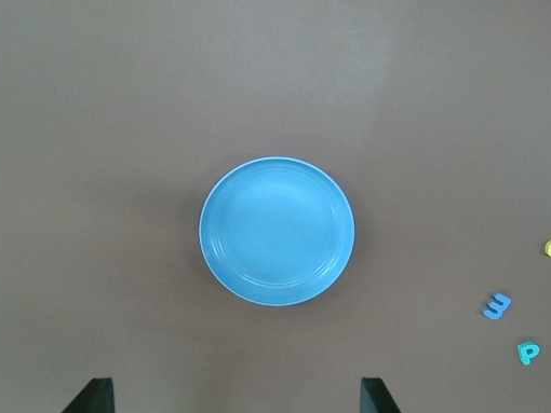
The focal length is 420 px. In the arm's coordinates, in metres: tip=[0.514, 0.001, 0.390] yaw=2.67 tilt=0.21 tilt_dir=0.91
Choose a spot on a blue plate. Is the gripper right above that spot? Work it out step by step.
Blue plate: at (277, 226)
Where the gripper would land: (268, 189)
Gap right in the image ~ 0.012 m
Gap up in the image ~ -0.049 m
Image right, in the arm's axes = (cos(yaw), sin(yaw)) = (cos(2.67), sin(2.67)) = (-0.891, 0.454)
Image up, in the arm's axes = (-sin(yaw), cos(yaw)) = (-0.454, -0.891)
Move = gap right * image right + gap up * image up = 0.012 * (-0.891, 0.454) + (-0.049) * (-0.454, -0.891) = (0.012, 0.049) m
New position = tip + move = (0.514, 0.001) + (0.012, 0.049) = (0.526, 0.050) m
Distance to move = sqrt(0.012**2 + 0.049**2) = 0.050 m
Lined up (within 0.02 m)? 0.050 >= 0.02, so no
